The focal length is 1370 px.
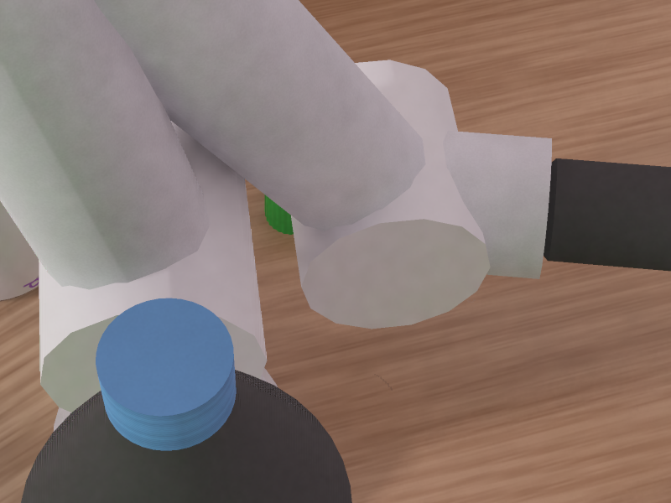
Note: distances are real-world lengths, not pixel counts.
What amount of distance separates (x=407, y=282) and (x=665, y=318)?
0.176 meters

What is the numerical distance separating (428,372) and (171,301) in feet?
1.195

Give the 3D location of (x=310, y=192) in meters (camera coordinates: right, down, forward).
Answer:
(-0.009, -0.022, 0.506)

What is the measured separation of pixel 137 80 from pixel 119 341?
13.0 cm

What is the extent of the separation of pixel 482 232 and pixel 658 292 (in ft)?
0.560

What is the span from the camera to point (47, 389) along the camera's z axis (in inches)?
18.78

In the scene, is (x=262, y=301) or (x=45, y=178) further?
(x=262, y=301)

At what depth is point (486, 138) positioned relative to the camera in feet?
1.872

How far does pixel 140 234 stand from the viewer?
1.437 ft

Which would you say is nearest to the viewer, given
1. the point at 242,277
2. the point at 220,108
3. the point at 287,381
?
the point at 220,108

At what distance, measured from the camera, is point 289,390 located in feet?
2.135

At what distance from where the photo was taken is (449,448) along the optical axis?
63.5cm

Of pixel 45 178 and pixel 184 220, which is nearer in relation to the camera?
pixel 45 178

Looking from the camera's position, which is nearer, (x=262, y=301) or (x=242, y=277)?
(x=242, y=277)

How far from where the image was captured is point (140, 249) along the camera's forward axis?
0.443 metres

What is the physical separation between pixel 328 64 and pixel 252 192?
256 mm

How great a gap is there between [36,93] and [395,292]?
233 mm

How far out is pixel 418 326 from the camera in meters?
0.673

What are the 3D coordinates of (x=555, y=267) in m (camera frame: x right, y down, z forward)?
(0.112, 0.008, 0.696)

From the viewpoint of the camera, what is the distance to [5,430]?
0.634 metres

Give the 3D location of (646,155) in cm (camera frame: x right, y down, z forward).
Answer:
(16.8, -5.2, 74.1)

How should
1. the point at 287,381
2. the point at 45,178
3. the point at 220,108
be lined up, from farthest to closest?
the point at 287,381 > the point at 220,108 > the point at 45,178

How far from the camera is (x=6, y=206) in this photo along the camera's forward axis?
43.7 cm
